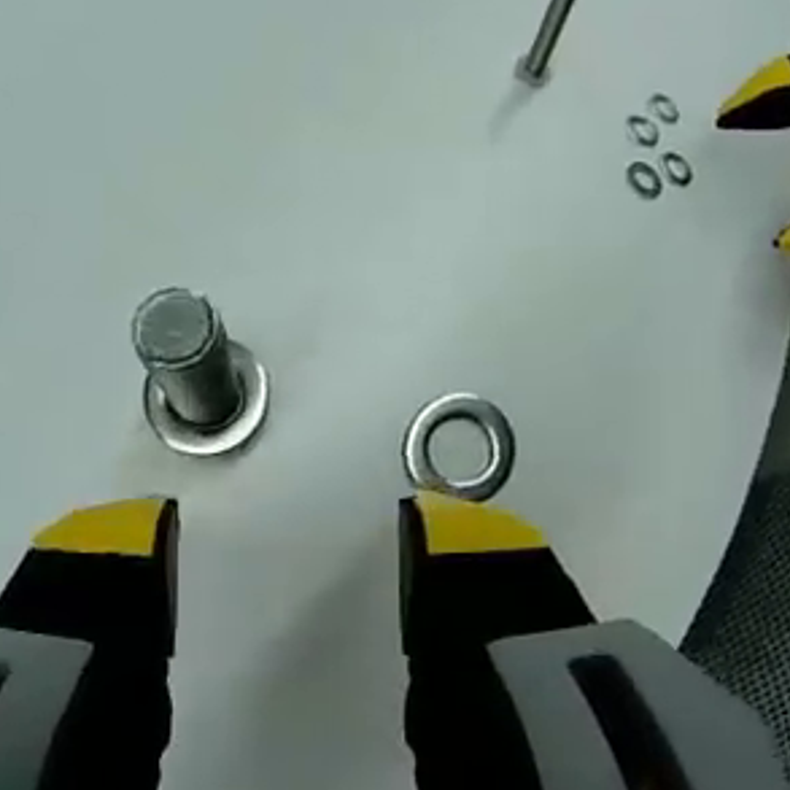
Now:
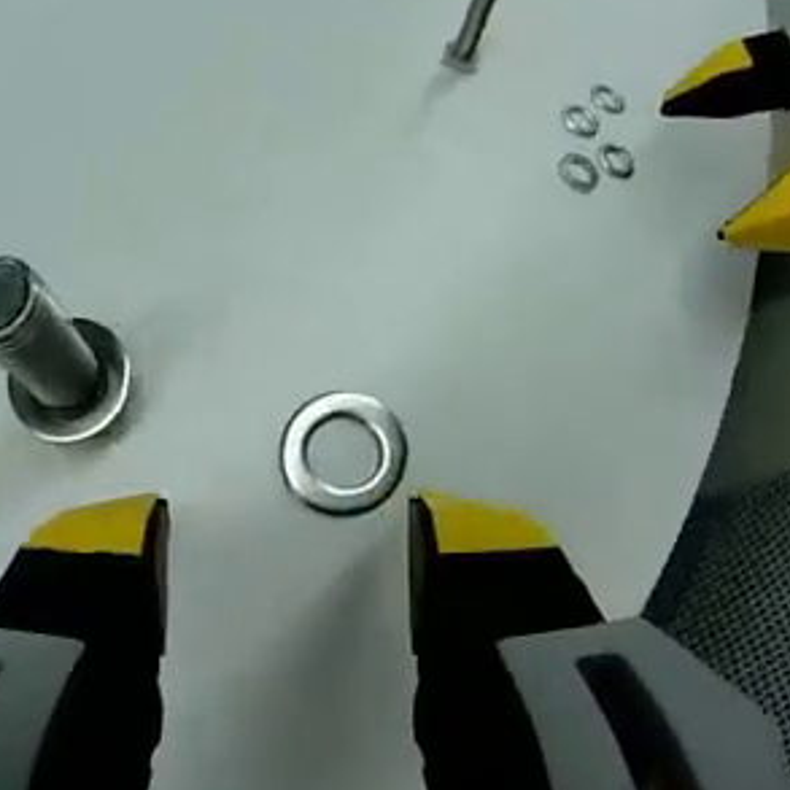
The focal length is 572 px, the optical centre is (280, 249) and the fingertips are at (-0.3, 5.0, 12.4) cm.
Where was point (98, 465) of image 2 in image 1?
[229, 474]
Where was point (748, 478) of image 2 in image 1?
out of view
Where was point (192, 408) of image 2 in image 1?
[319, 417]
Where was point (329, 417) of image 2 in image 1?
[446, 417]
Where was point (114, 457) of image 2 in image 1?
[243, 467]
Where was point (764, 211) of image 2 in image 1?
out of view
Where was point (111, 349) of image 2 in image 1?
[249, 366]
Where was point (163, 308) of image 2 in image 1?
[276, 316]
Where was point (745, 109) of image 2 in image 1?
out of view
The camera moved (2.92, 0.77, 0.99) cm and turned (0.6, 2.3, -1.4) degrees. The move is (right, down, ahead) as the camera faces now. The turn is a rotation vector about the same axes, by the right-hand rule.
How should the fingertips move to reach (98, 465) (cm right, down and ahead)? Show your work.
Match in image 1: (229, 474)
Lens distortion: too large to triangulate
Estimated depth ≈ 15.1 cm
Right of the camera ≈ -5.3 cm
Down from the camera ≈ 6.2 cm
From the fingertips = (right, down, depth) - fingertips = (-5.3, 6.2, 15.1) - (-0.3, 5.0, 12.4) = (-5.0, 1.2, 2.7) cm
Between the fingers? no
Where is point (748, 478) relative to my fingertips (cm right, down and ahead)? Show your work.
Match in image 1: out of view, so can't triangulate
Estimated depth ≈ 15.5 cm
Right of the camera ≈ 18.5 cm
Down from the camera ≈ 9.1 cm
From the fingertips = (right, down, depth) - fingertips = (18.5, 9.1, 15.5) - (-0.3, 5.0, 12.4) = (18.8, 4.1, 3.1) cm
Between the fingers? no
